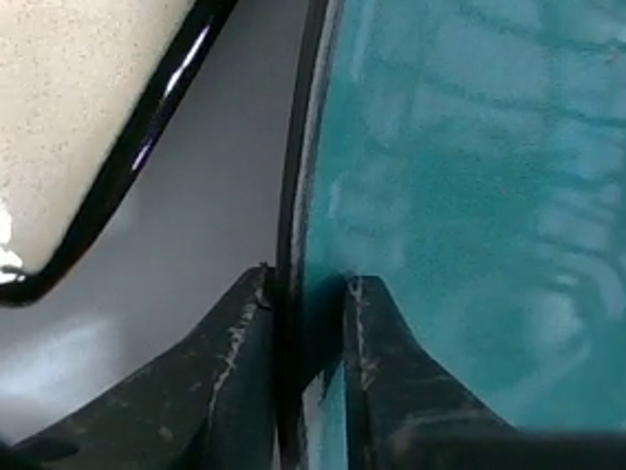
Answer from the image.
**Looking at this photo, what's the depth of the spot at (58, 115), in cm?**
Looks like 13.1 cm.

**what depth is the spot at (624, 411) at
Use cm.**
Roughly 23.6 cm from the viewpoint.

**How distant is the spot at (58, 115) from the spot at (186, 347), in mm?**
It's about 46 mm.

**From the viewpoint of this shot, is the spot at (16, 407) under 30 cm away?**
Yes.

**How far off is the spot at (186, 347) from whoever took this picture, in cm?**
It's about 10.6 cm away.

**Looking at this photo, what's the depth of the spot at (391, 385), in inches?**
Close to 3.6 in.

